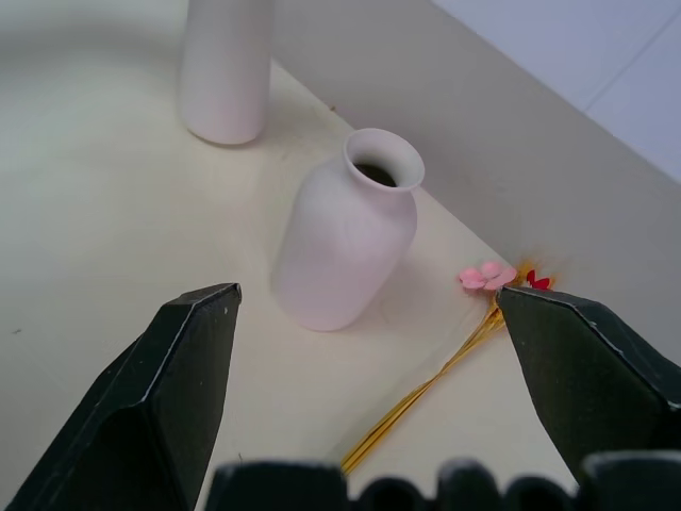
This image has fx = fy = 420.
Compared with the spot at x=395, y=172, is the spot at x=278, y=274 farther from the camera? yes
